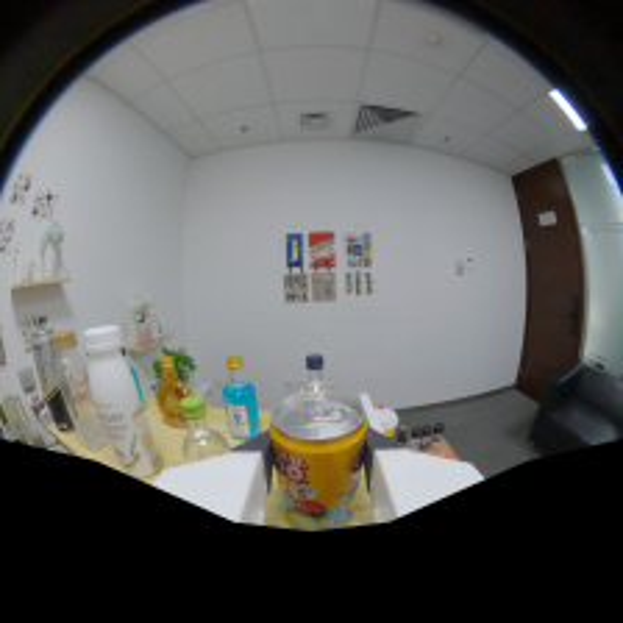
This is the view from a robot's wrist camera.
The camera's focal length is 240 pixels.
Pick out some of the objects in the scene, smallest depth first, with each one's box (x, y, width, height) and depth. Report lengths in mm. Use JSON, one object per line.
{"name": "clear bottle green cap", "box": [181, 395, 25, 25], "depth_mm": 143}
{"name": "clear glass bottle", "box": [181, 395, 47, 67], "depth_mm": 145}
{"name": "blue liquid bottle", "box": [222, 356, 39, 83], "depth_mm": 244}
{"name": "clear bottle blue cap", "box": [306, 353, 17, 17], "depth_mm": 246}
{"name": "amber glass bottle", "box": [156, 356, 36, 72], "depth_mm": 254}
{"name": "small dark bottle", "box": [431, 423, 14, 25], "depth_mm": 590}
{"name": "green potted plant", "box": [150, 348, 47, 44], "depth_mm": 1347}

